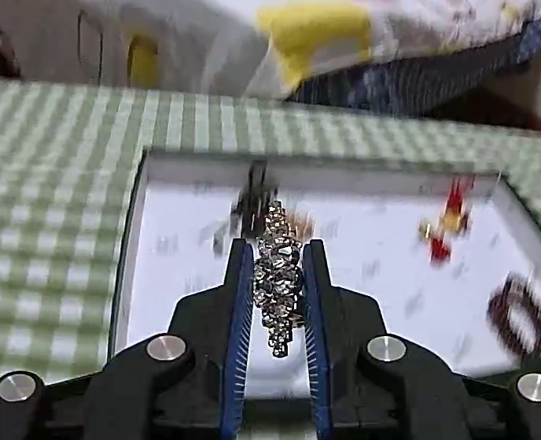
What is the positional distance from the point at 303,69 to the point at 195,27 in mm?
157

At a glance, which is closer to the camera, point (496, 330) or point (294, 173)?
point (496, 330)

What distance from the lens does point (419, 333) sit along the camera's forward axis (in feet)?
1.045

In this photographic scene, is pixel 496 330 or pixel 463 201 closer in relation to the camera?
pixel 496 330

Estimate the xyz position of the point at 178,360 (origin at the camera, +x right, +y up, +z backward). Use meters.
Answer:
(-0.015, -0.024, -0.078)

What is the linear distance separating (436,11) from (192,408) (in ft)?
3.312

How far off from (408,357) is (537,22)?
5.410 feet

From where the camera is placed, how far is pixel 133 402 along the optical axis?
0.067m

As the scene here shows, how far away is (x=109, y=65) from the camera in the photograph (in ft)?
2.553

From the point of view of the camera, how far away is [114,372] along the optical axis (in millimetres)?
73

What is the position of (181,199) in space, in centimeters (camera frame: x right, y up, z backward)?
(-7.1, 1.6, -38.6)

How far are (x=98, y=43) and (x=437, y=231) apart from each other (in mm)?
668

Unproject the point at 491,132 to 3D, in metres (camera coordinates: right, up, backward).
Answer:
(0.302, 0.111, -0.605)

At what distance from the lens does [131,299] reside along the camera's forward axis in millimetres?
305

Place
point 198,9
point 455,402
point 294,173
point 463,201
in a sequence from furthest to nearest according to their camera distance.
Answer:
point 198,9, point 463,201, point 294,173, point 455,402

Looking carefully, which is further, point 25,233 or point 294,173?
point 294,173

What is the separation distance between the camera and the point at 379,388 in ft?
0.249

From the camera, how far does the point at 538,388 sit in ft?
0.217

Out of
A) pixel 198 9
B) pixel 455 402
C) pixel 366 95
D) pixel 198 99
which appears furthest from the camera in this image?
pixel 366 95

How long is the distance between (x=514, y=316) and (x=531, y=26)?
1.370 meters

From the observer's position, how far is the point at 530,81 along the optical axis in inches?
64.01

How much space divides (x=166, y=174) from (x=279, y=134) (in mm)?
171

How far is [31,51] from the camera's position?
102.3 cm
